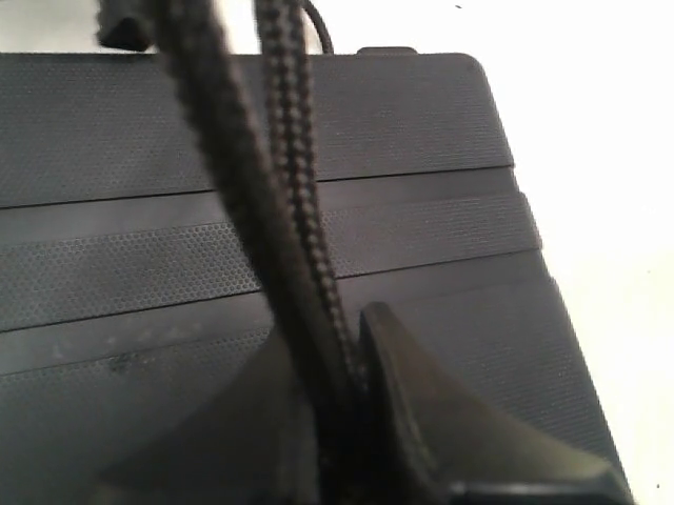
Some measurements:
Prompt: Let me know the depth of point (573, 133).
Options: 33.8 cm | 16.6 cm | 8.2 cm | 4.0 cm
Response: 33.8 cm

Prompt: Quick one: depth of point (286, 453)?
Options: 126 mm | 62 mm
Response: 62 mm

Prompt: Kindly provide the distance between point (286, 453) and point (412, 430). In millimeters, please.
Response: 16 mm

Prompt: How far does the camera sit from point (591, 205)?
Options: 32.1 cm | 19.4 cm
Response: 32.1 cm

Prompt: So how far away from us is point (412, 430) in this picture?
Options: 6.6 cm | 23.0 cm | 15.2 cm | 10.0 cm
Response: 6.6 cm

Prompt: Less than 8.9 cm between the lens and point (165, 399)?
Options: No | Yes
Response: No

